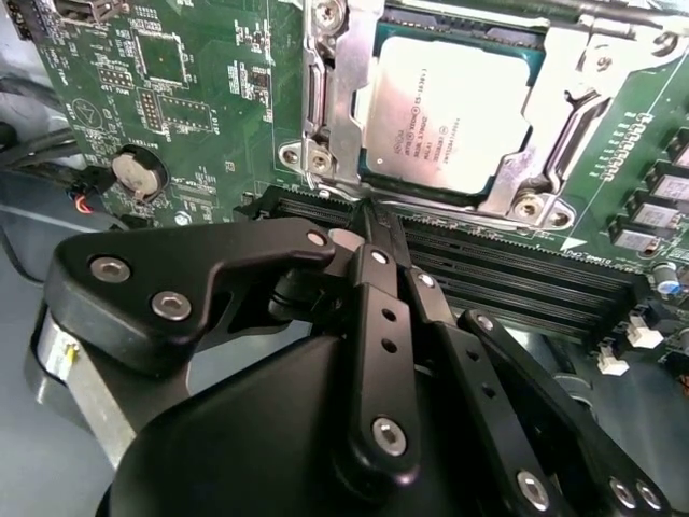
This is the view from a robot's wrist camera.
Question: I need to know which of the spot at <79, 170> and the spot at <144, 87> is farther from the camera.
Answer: spot at <79, 170>

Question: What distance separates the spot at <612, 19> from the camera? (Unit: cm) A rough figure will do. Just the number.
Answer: 10

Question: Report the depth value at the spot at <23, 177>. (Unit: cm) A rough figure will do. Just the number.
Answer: 23

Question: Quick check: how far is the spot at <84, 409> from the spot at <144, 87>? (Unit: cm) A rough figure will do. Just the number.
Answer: 12

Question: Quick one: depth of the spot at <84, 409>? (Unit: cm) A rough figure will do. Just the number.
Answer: 7

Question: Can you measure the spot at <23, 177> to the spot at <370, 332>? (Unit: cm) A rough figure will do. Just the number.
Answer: 24

